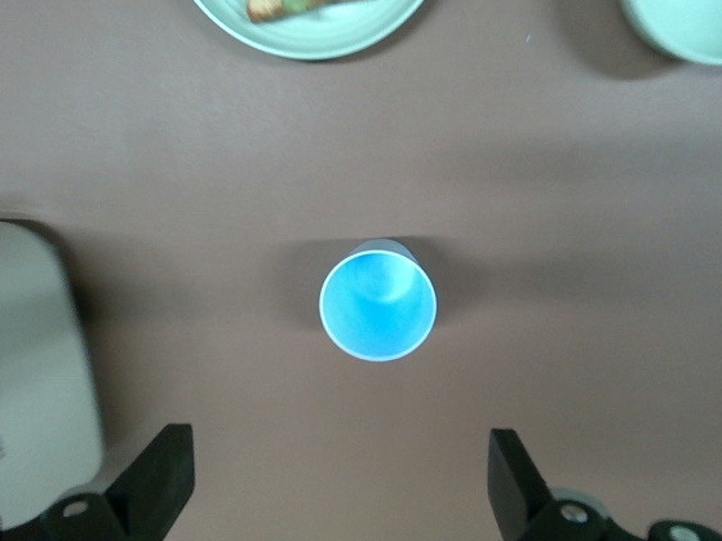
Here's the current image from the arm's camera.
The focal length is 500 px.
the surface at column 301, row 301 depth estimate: 42.2 centimetres
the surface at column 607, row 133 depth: 36.6 centimetres
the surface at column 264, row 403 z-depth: 45.1 centimetres
